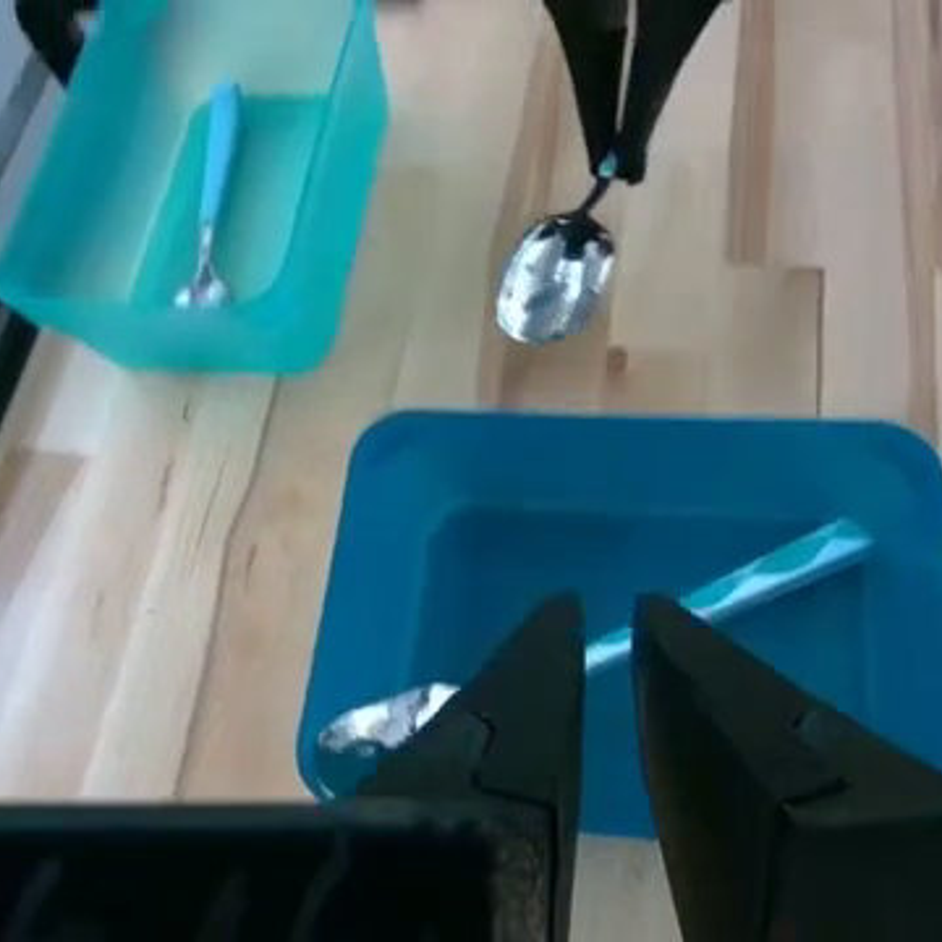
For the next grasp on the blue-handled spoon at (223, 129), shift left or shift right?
Easy: left.
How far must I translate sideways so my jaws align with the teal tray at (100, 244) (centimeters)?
Should be 21.0 centimeters to the left.
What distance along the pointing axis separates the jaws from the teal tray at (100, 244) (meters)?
Still 0.306 meters.
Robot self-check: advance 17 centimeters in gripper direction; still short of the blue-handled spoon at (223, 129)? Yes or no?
Yes
